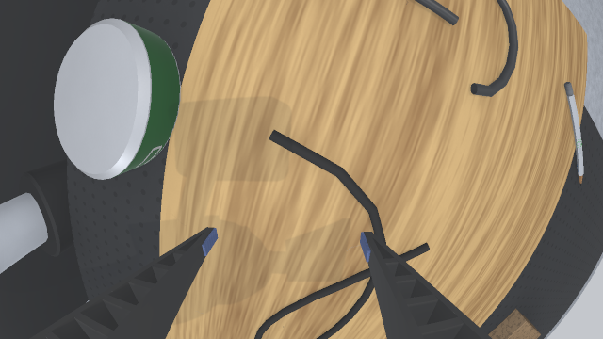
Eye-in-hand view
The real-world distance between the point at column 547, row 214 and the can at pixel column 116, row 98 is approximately 31.0 centimeters.
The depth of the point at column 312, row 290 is 14.2 centimeters.
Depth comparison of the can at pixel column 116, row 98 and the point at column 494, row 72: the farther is the point at column 494, row 72.
